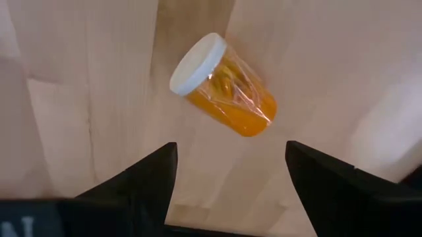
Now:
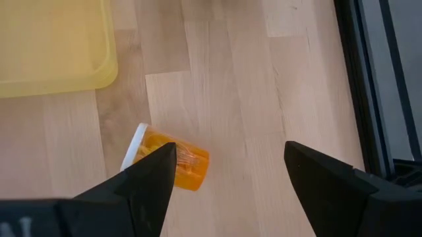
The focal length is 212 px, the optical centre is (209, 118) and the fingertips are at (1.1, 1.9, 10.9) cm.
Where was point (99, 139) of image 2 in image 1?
[152, 22]
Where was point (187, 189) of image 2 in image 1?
[237, 132]
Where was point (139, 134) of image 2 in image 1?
[213, 57]
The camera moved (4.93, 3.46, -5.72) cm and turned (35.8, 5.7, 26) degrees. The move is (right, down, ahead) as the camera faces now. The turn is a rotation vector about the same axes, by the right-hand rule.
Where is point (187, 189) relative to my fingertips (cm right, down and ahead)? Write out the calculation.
Match in image 1: (237, 132)
Lens distortion: small
Corrected for the turn = (237, 132) rotated by (-35.8, -5.7, -26) degrees = (260, 272)
Parallax in y = 272 - 189 = 83 px
Pixels from centre = 272 - 118 = 154 px
Depth = (focal length × move down - pixels from centre × move ahead) / parallax = (212 × 3.46 - 154 × (-5.72)) / 83 = (733.52 - (-880.88)) / 83 = 1614.4 / 83 = 19.5 cm
Right of the camera = (x - centre x) × depth / focal length = (187 - 209) × 19.5 / 212 = -2.0 cm
Down from the camera = (y - centre y) × depth / focal length = (189 - 118) × 19.5 / 212 = 6.5 cm
From the fingertips = (right, down, depth) - fingertips = (-2.0, 6.5, 19.5) - (1.1, 1.9, 10.9) = (-3.1, 4.6, 8.6) cm
Between the fingers? no
